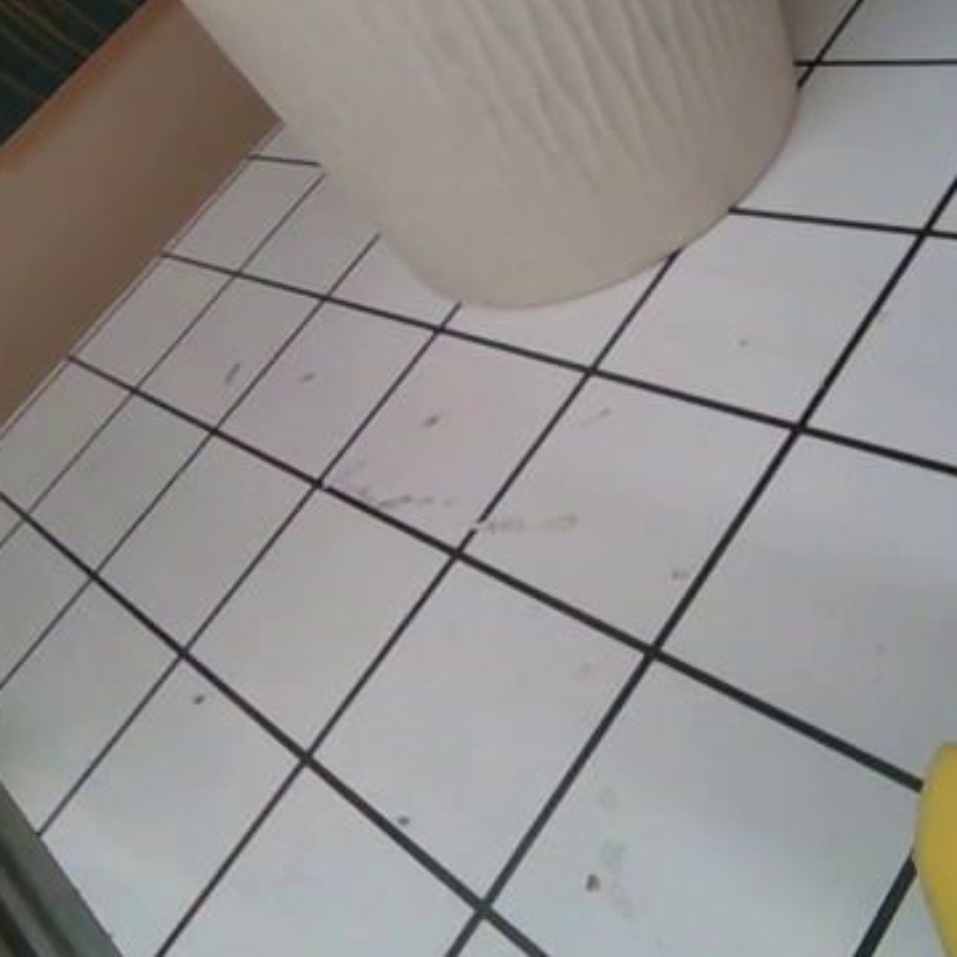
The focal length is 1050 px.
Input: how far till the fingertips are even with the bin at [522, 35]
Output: Estimated 34.2 centimetres.
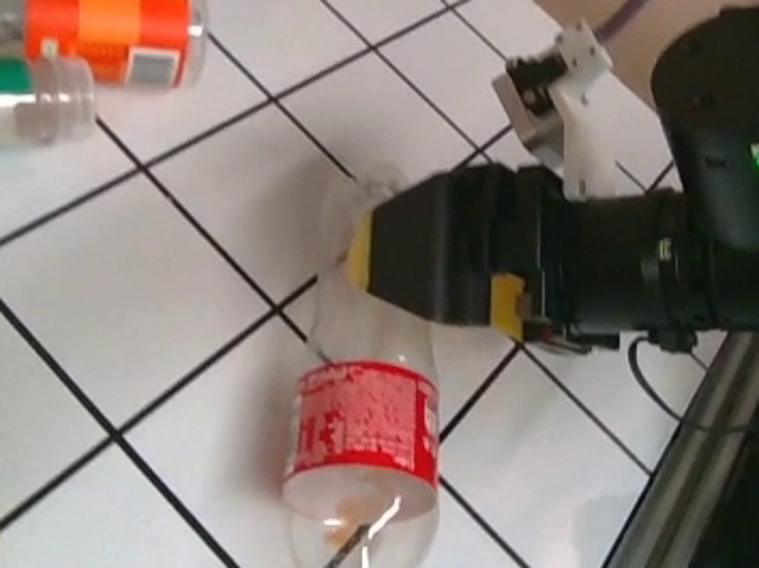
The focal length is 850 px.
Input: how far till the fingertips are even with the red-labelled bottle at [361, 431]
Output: Estimated 18.6 centimetres.
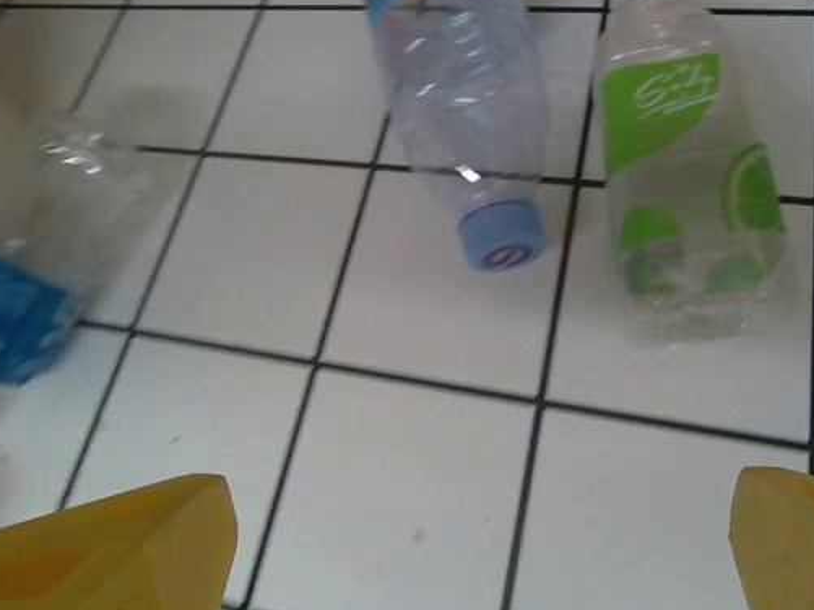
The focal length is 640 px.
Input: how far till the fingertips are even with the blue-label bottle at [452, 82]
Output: Estimated 20.4 centimetres.
